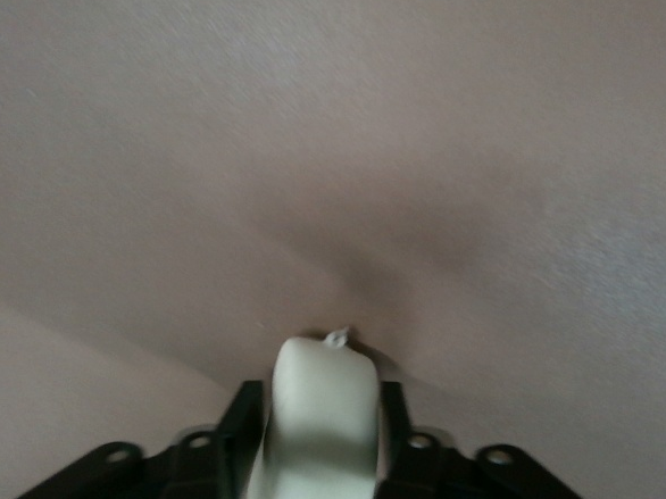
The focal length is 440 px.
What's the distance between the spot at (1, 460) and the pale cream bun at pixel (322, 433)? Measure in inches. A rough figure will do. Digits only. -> 6
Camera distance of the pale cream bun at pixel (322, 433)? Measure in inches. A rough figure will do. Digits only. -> 5
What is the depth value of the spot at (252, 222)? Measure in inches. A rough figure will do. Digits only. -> 6
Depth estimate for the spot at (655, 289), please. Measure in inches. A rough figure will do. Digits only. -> 5
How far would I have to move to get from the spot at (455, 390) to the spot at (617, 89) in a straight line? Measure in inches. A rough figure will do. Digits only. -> 4
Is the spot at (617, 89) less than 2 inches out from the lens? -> No
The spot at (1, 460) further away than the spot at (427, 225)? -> Yes
